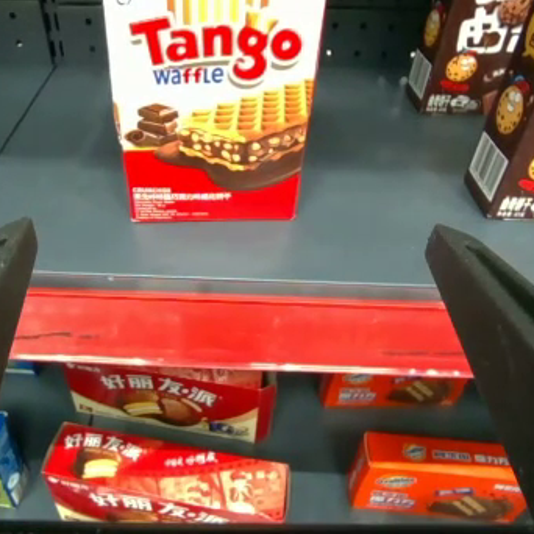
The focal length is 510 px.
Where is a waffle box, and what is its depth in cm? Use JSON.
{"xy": [217, 99], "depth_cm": 24.1}
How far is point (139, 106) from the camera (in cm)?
24.5
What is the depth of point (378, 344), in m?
0.248
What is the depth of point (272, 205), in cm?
27.7
